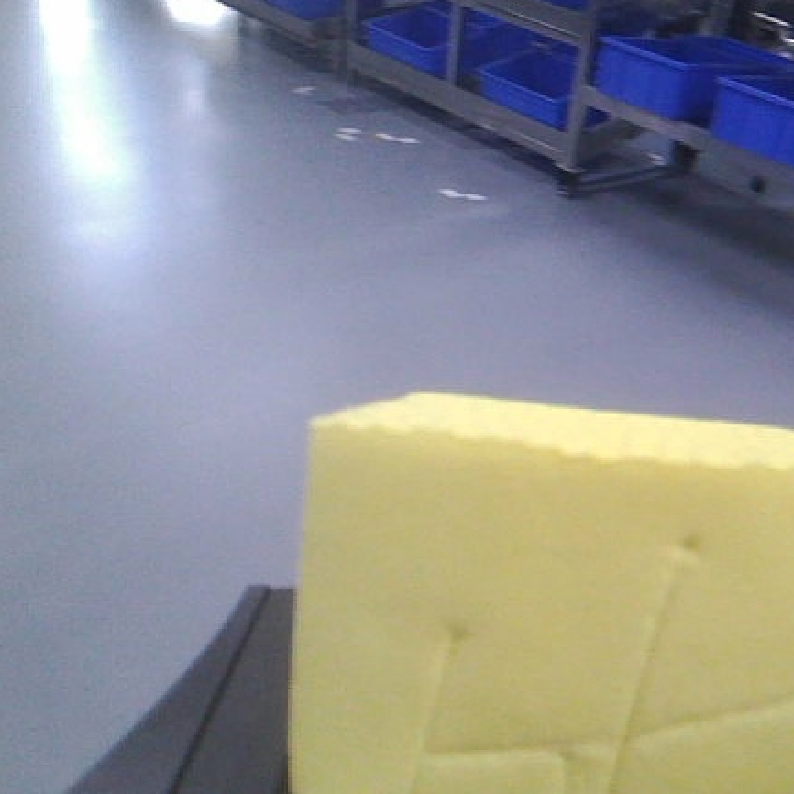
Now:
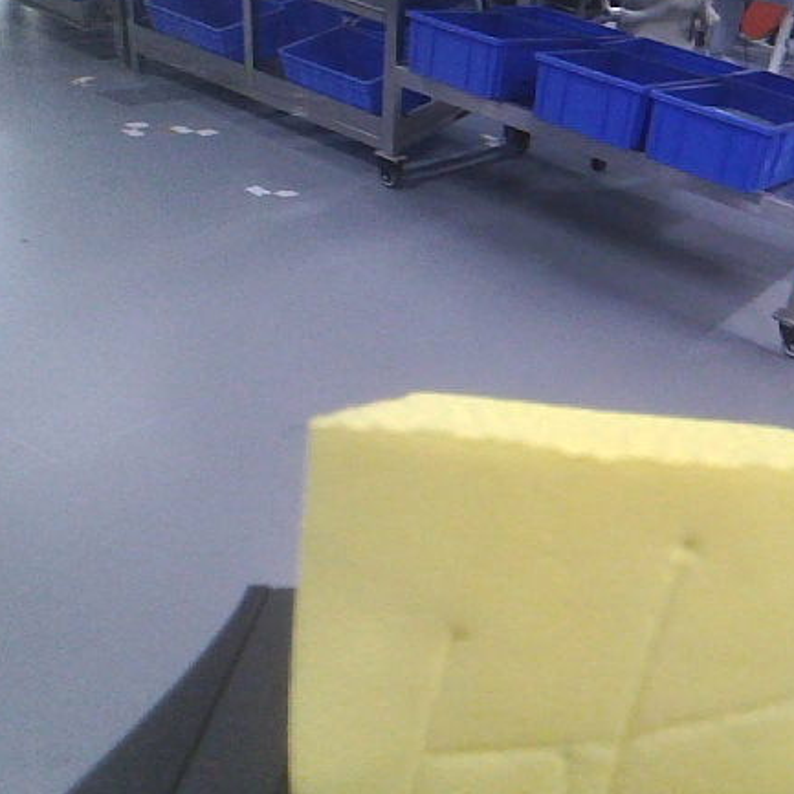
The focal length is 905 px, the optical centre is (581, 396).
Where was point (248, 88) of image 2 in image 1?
[446, 103]
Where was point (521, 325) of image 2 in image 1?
[678, 326]
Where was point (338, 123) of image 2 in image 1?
[522, 136]
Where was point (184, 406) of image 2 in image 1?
[382, 368]
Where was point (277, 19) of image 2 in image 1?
[480, 41]
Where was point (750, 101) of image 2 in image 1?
out of view
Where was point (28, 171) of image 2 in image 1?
[257, 164]
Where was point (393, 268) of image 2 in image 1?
[564, 267]
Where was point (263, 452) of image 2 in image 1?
hidden
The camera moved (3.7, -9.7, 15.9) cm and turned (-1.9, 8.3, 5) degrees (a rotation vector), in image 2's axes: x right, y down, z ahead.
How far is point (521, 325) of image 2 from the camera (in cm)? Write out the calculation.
Match in image 1: (678, 326)
Lens distortion: small
With the camera's turn undone = (678, 326) rotated by (1.9, -8.3, -5) degrees = (539, 294)
Disparity in y = 294 - 325 = -31 px
Pixels from centre = 294 - 396 = -102 px
Depth = (focal length * move down - pixels from centre * move ahead) / disparity = (905 * (-9.7) - (-102) * 15.9) / (-31) = (-8778.5 - (-1621.8)) / (-31) = -7156.7 / (-31) = 230.9 cm
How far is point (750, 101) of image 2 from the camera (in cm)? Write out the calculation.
Match in image 1: out of view, so can't triangulate
Depth by eye ≈ 256.5 cm
